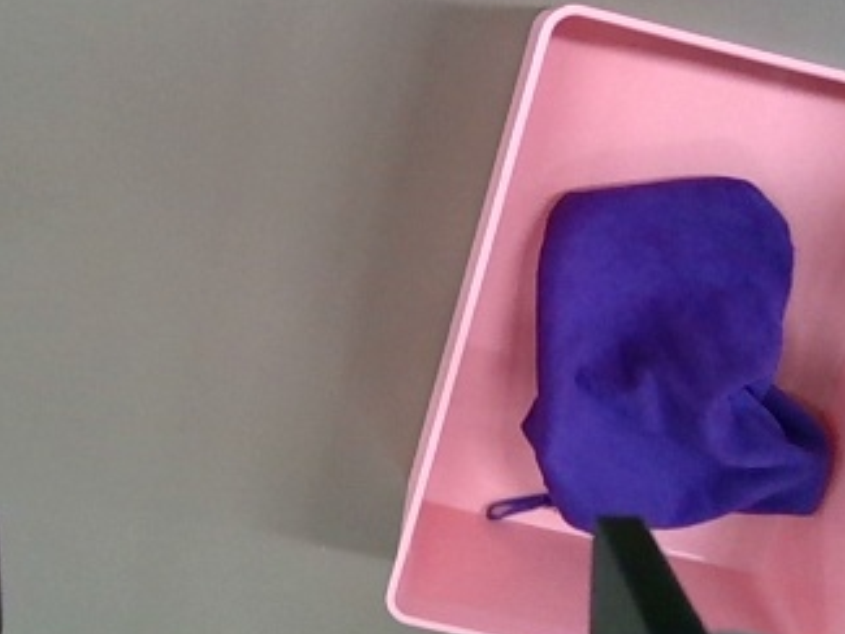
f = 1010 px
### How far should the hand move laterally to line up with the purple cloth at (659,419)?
0.173 m to the right, more or less.

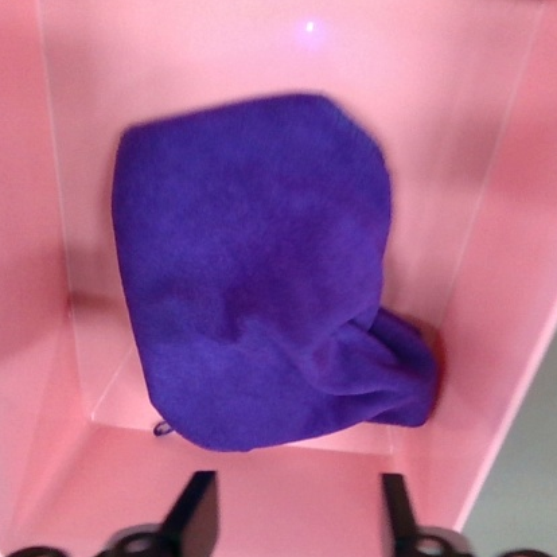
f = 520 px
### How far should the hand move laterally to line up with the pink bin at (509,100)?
0.096 m to the right, more or less.

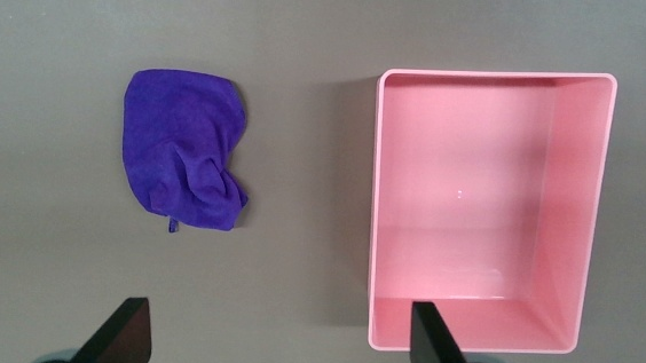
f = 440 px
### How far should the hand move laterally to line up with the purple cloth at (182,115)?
0.147 m to the left, more or less.

